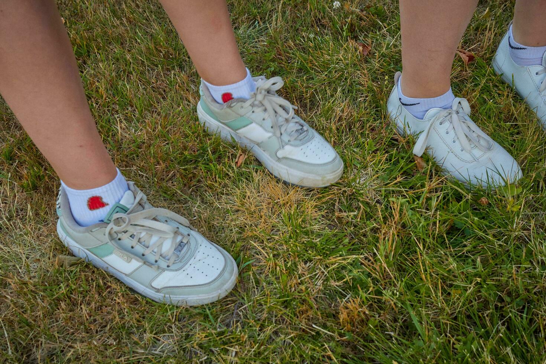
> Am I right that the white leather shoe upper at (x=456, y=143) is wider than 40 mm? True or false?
True
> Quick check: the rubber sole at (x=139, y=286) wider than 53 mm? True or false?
True
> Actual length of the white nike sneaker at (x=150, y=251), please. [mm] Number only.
252
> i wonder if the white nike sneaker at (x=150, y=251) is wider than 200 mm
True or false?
False
